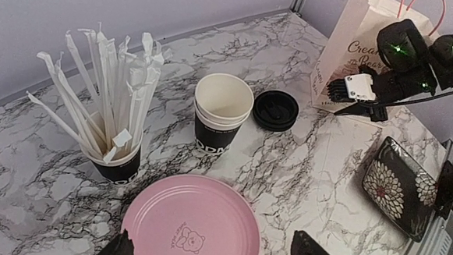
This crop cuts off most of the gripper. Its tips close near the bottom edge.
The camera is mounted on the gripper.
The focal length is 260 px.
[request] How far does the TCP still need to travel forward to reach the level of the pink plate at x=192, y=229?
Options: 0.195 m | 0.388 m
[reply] 0.195 m
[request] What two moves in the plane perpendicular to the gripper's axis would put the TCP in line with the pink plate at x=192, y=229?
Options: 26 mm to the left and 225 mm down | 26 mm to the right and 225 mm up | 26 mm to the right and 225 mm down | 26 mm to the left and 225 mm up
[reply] 26 mm to the left and 225 mm down
